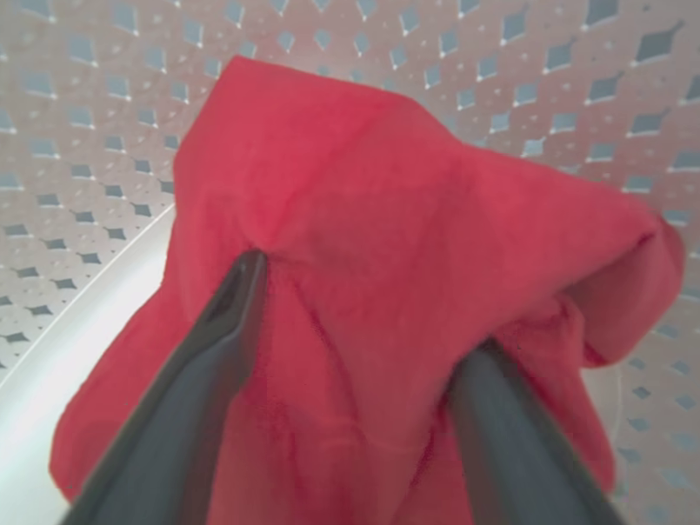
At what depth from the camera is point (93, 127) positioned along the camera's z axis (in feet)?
0.392

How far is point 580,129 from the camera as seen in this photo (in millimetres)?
100

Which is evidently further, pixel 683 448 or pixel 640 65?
pixel 683 448

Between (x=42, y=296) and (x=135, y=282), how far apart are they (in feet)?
0.102

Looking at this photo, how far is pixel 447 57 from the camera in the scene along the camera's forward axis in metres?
0.106

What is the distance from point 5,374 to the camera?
0.158 m

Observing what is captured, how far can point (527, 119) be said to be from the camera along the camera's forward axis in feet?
0.356

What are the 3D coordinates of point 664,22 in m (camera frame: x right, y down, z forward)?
(0.055, -0.042, 0.069)

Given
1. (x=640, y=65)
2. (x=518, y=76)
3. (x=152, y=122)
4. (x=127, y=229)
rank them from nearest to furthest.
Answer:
1. (x=640, y=65)
2. (x=518, y=76)
3. (x=152, y=122)
4. (x=127, y=229)

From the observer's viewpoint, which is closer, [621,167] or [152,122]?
[621,167]

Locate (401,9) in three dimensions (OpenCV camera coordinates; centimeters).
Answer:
(1.3, -6.2, 10.0)

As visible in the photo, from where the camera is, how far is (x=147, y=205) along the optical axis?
0.159 metres

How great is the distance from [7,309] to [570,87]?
0.603 ft

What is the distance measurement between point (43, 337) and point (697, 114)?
211 millimetres

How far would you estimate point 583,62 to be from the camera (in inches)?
3.36

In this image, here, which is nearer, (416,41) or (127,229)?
(416,41)

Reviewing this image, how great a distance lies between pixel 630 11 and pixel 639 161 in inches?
1.44

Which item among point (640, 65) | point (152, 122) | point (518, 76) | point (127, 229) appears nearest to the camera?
point (640, 65)

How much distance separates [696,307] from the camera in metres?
0.108

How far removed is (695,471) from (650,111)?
3.75 inches

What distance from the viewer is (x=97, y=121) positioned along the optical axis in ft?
0.390

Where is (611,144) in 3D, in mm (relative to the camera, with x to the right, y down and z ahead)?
(62, -28, 98)
